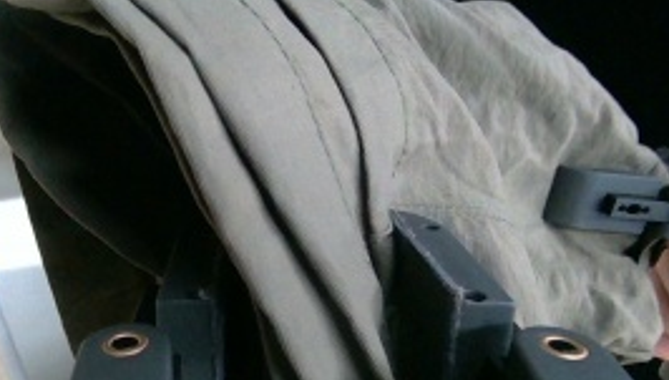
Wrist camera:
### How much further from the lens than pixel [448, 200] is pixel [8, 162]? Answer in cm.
7.9 centimeters

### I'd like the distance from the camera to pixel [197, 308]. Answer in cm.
7.3 centimeters

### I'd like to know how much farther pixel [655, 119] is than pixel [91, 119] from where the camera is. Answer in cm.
102.2 centimeters

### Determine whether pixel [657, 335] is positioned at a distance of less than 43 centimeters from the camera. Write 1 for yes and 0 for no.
1

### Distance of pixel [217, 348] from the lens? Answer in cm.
7.5 centimeters

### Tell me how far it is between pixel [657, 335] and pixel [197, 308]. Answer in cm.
24.1 centimeters

